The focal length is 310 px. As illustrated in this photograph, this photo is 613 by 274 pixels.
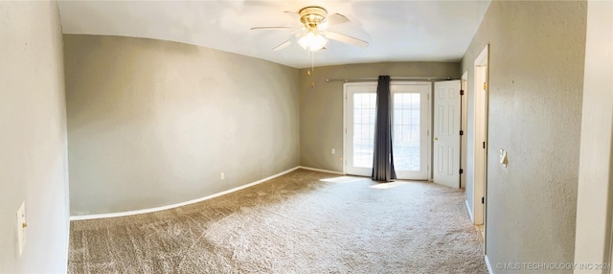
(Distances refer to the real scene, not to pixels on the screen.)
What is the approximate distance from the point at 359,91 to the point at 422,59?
130cm

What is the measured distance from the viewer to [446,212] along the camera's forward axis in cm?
406

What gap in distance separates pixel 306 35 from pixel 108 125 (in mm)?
2746

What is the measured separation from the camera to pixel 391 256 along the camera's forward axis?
2.84m

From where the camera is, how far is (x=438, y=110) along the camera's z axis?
5.62m

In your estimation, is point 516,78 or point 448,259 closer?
point 516,78

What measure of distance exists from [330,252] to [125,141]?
293 centimetres

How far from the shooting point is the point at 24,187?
3.38 feet

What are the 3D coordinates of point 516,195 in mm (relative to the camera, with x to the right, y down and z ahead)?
(1280, 359, 1861)

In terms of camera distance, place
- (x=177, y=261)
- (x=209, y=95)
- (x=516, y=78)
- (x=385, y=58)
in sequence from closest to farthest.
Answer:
(x=516, y=78), (x=177, y=261), (x=209, y=95), (x=385, y=58)

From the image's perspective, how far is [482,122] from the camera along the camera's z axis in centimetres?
356

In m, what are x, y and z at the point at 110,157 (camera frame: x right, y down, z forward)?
(-2.47, 0.26, 3.85)

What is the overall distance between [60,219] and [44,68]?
3.99ft

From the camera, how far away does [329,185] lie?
5.53 m

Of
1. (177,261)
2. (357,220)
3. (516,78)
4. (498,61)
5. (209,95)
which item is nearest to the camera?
(516,78)

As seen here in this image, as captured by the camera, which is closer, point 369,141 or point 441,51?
point 441,51

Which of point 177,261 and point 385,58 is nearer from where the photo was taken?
point 177,261

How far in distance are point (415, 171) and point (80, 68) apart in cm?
553

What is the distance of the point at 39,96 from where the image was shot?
4.93 feet

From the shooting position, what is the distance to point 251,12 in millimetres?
2984

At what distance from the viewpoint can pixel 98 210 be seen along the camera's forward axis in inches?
149

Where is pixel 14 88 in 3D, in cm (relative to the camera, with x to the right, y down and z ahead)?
(-90, -15, 94)

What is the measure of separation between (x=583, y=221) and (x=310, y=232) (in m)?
2.71
